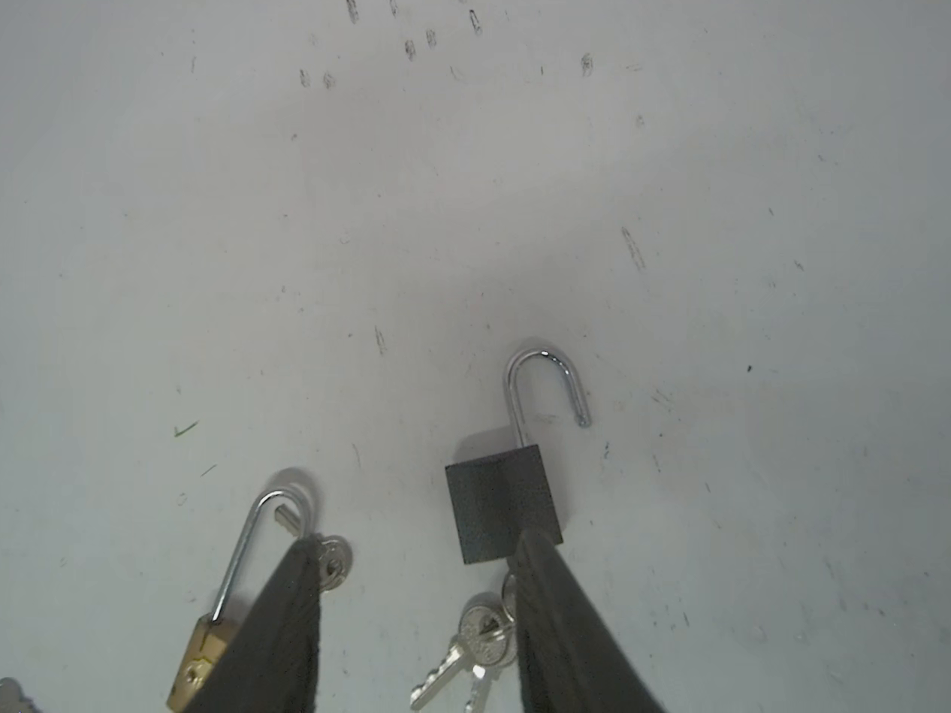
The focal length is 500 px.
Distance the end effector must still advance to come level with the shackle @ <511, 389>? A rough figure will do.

Roughly 3 inches ahead of the tips.

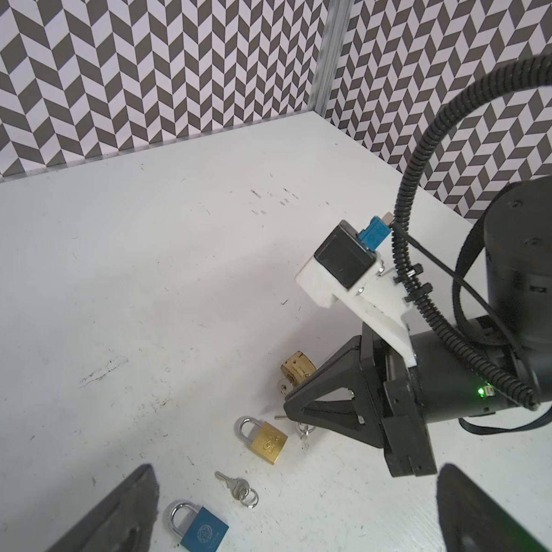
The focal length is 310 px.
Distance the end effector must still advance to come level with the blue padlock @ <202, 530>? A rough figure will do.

Roughly 3 inches ahead of the tips.

